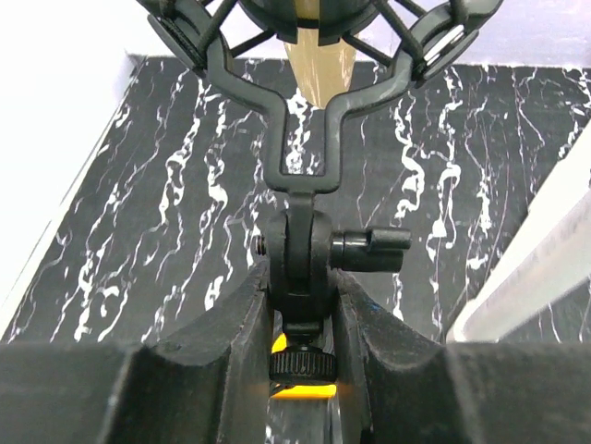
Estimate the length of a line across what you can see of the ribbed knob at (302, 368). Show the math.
Actual size ≈ 1.1 cm
Edges: (302, 346), (302, 384)
Apparent size = 384 - 346 = 38 px
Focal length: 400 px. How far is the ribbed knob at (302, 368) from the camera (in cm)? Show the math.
Depth = focal length * actual size / apparent size = 400 * 1.1 / 38 = 11.6 cm
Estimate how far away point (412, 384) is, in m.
0.04
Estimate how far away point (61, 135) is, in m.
0.50
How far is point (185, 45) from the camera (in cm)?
10.5
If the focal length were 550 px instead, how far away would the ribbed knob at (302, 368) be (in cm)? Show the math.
Depth = focal length * actual size / apparent size = 550 * 1.1 / 38 = 15.9 cm
